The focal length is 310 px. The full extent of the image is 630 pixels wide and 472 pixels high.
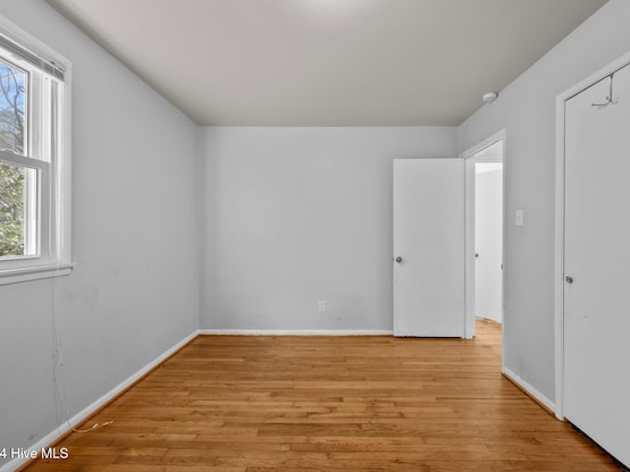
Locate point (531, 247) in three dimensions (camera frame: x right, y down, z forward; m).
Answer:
(1.65, 0.09, 2.25)

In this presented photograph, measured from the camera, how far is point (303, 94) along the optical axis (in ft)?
9.20

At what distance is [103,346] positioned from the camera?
7.24 feet

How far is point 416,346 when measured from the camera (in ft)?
10.6

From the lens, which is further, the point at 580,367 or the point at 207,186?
the point at 207,186

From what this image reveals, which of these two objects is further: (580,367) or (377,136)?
(377,136)

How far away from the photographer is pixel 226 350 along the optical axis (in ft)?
10.6

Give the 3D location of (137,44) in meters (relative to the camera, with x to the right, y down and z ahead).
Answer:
(-1.19, -1.29, 2.11)

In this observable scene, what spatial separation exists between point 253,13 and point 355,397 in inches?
102

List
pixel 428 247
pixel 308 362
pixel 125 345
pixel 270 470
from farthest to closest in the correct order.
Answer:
pixel 428 247 > pixel 308 362 > pixel 125 345 > pixel 270 470

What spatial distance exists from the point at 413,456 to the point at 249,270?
2.59 meters

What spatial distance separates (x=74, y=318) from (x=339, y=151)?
114 inches

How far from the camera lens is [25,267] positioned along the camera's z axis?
1677 mm

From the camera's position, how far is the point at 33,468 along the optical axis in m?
1.65

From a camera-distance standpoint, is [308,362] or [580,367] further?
[308,362]

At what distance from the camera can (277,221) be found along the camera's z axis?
3.70 metres

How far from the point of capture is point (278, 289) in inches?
146

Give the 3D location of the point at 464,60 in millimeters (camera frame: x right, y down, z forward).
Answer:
(1113, -1299, 2197)

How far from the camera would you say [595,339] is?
1.68 meters

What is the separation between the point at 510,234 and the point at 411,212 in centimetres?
111

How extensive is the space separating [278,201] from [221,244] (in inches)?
33.9

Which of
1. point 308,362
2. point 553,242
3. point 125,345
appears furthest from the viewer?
point 308,362

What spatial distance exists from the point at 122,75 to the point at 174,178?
103cm
